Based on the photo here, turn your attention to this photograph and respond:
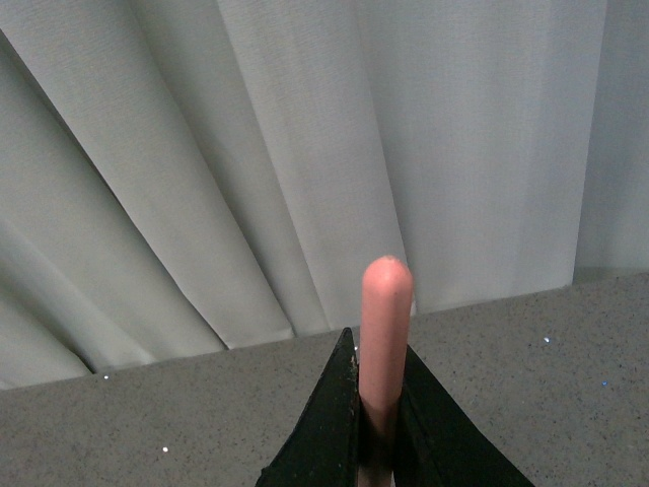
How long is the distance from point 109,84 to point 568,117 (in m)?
0.323

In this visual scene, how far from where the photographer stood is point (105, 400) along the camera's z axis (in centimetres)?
47.0

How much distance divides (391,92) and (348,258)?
0.485 feet

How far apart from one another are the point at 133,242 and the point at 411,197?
0.839 feet

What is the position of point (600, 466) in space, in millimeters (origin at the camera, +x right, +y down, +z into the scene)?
(207, 163, 300)

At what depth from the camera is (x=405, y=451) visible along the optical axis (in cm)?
7.1

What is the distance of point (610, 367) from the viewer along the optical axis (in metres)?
0.350

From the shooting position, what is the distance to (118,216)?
1.134ft

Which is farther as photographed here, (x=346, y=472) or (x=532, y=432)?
(x=532, y=432)

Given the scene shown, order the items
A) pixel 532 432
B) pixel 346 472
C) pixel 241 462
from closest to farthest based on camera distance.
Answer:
pixel 346 472
pixel 532 432
pixel 241 462

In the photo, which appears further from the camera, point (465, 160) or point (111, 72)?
point (465, 160)

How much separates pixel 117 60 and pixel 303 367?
1.064 ft

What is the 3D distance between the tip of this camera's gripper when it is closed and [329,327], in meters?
0.368

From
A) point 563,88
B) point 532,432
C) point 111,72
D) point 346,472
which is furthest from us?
point 532,432

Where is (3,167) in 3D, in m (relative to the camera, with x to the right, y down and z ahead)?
(-0.244, -0.061, 0.304)

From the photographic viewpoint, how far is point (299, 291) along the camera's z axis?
0.434 meters

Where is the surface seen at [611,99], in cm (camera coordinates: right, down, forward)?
(23.9, -12.4, 33.3)

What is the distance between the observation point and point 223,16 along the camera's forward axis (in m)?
0.234

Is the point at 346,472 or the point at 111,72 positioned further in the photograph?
the point at 111,72

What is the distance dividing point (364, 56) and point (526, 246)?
0.231 meters

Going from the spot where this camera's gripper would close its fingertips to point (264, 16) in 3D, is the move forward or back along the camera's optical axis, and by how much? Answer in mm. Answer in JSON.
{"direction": "forward", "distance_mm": 132}

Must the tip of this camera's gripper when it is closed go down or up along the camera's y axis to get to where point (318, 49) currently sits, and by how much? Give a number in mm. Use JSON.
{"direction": "up", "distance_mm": 147}

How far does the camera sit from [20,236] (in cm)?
36.4

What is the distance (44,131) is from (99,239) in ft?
0.324

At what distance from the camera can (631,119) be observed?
339 mm

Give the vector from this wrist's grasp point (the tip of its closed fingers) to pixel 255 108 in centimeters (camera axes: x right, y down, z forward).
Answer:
(-5.5, -11.7, 17.0)

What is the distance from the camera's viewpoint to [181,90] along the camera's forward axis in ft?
0.989
